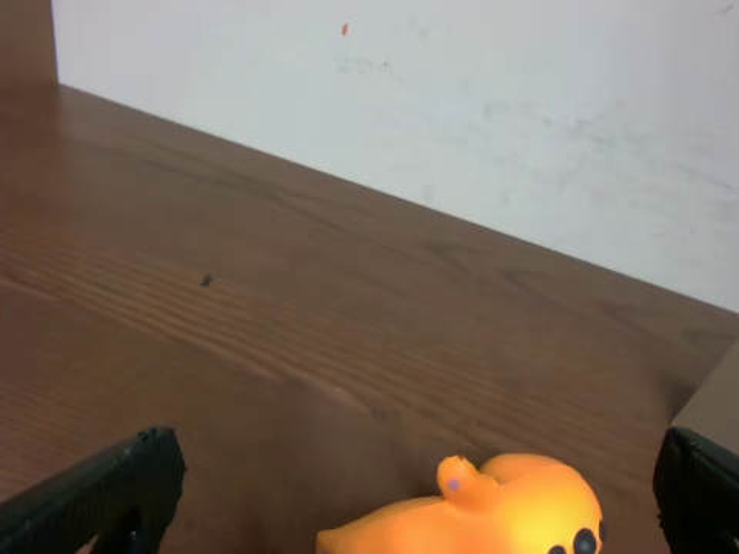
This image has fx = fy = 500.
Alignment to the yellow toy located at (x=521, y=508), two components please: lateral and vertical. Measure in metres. right: 0.048 meters; down: 0.108 meters
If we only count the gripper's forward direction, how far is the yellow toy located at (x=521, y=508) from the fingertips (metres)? 0.076 meters
